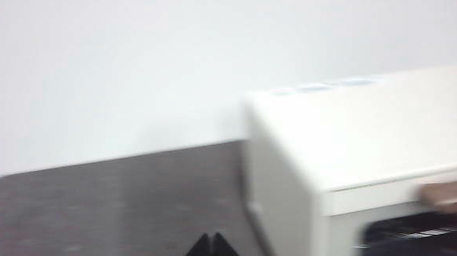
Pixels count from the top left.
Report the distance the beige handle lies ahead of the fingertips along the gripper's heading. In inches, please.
5.4

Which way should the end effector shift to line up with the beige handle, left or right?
right

